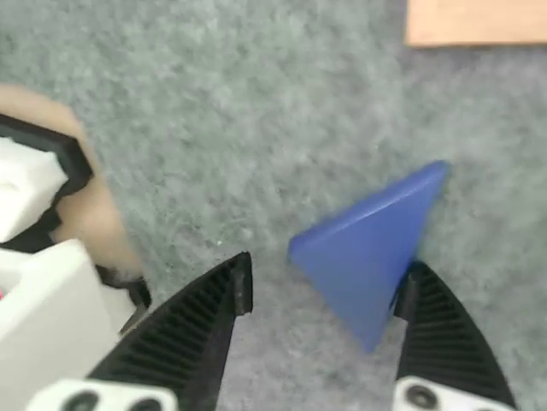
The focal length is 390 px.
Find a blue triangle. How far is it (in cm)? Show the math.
Position in the image: (355, 256)
Edges: (322, 223), (412, 259)
Apparent size = √((412 − 322)² + (259 − 223)²) = 97 px
Actual size ≈ 2.7 cm
Depth = focal length × actual size / apparent size = 390 × 2.7 / 97 = 10.9 cm
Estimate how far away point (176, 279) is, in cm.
13.6
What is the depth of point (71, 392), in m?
0.072
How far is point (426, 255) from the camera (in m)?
0.116
